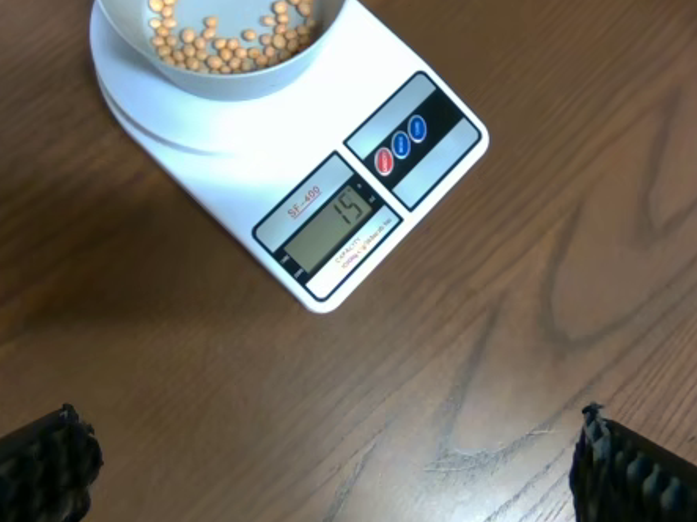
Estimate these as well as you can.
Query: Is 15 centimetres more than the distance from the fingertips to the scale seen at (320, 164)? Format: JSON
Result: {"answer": false}
